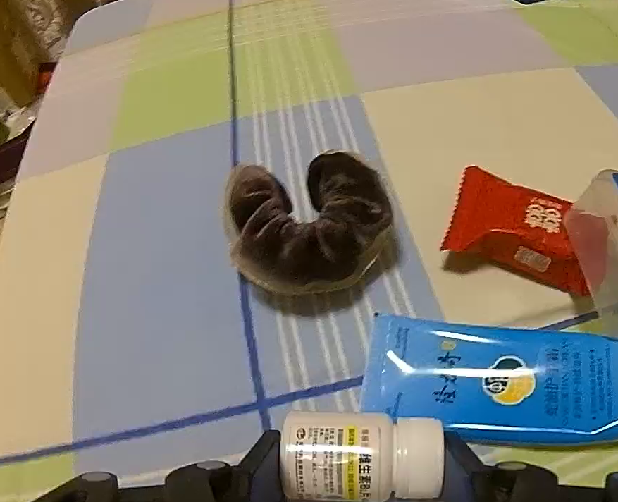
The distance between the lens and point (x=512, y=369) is 15.9 cm.
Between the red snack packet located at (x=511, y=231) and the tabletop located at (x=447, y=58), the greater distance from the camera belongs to the tabletop.
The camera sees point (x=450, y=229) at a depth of 20.0 cm.
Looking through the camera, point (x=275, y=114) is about 28.6 cm away.
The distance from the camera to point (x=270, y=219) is 18.3 cm.
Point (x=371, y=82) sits 30.0 cm from the camera.
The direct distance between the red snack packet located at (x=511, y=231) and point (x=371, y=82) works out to 15.2 cm.
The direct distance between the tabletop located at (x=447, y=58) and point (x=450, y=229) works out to 16.3 cm.
